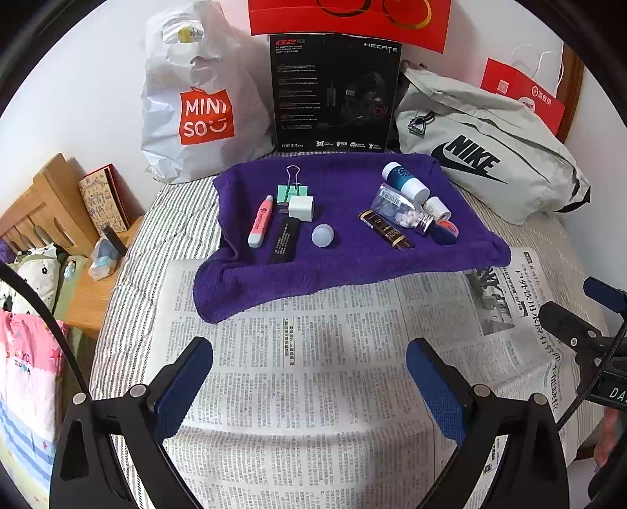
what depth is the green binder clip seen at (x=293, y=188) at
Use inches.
12.4 in
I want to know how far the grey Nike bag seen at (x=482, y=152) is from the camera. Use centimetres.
28.5 cm
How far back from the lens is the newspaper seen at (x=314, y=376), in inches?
8.0 in
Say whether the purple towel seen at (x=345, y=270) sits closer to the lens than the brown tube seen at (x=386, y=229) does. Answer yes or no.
yes
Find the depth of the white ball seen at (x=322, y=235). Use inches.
10.4 in
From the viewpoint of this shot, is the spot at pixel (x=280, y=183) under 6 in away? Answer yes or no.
no
